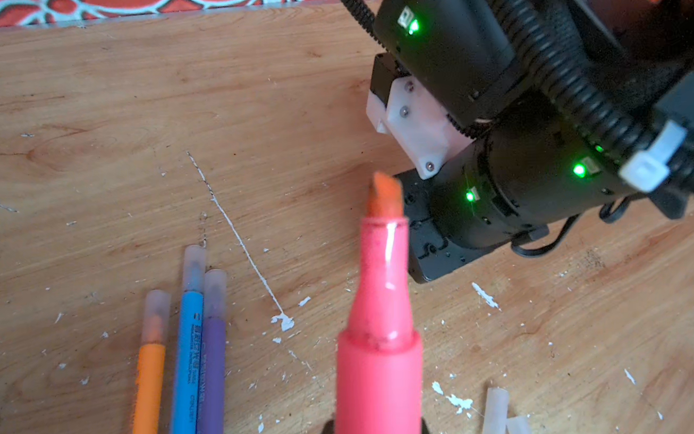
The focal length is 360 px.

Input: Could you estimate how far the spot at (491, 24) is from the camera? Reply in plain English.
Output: The picture puts the spot at (491, 24) at a depth of 12.8 cm.
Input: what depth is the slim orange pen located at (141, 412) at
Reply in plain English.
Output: Looking through the camera, the slim orange pen located at (141, 412) is about 21.7 cm away.
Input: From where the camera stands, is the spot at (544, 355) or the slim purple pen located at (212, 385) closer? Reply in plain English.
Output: From the camera's viewpoint, the closer of the spot at (544, 355) and the slim purple pen located at (212, 385) is the slim purple pen located at (212, 385).
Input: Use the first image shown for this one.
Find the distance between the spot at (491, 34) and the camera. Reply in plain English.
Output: The camera sees the spot at (491, 34) at a depth of 12.9 cm.
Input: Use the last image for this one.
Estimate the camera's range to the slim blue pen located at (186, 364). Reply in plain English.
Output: The picture puts the slim blue pen located at (186, 364) at a depth of 23.4 cm.
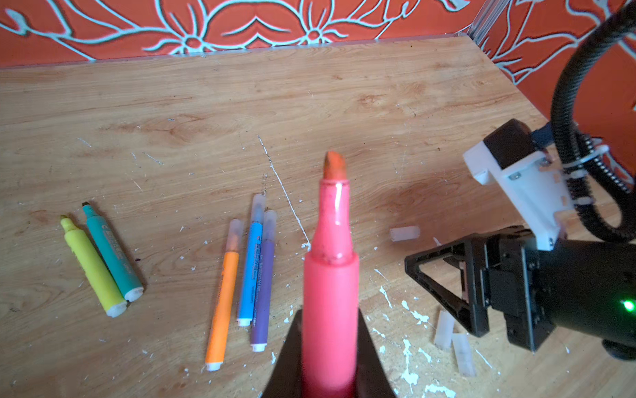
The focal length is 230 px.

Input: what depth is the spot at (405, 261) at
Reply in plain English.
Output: The range from the camera to the spot at (405, 261) is 23.3 cm.
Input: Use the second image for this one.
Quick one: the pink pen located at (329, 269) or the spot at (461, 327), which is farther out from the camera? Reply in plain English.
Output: Given the spot at (461, 327) and the pink pen located at (329, 269), the farther one from the lens is the spot at (461, 327).
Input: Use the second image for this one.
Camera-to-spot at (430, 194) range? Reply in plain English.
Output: As far as I can tell, the spot at (430, 194) is 33.6 cm from the camera.
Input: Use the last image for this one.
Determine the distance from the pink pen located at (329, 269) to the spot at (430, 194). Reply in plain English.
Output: A straight line from the pink pen located at (329, 269) to the spot at (430, 194) would be 32.6 cm long.
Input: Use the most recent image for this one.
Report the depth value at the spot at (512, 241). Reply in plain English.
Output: The spot at (512, 241) has a depth from the camera of 15.2 cm.
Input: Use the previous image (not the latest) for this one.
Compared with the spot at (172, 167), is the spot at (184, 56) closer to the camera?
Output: No.
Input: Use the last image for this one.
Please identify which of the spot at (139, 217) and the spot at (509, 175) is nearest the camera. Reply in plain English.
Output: Measured from the camera, the closer of the spot at (139, 217) and the spot at (509, 175) is the spot at (509, 175).
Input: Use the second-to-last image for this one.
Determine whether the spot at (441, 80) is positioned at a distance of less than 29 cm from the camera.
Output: Yes.
